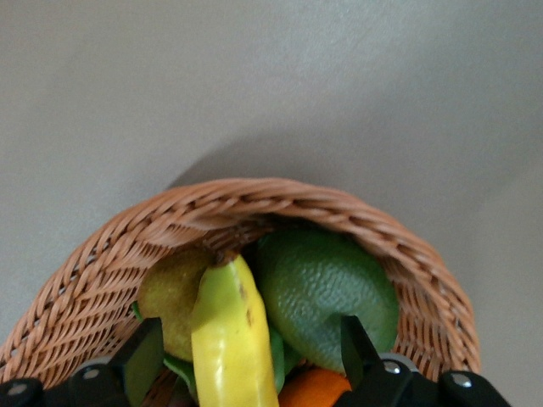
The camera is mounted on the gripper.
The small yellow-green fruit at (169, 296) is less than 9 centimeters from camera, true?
no
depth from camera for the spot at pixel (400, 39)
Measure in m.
~0.194 meters
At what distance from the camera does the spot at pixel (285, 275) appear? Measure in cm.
~16.2 centimeters
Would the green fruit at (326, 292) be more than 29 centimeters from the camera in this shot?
no
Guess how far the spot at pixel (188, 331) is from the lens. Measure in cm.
~17.6 centimeters
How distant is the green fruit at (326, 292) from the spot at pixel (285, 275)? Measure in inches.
~0.8 inches
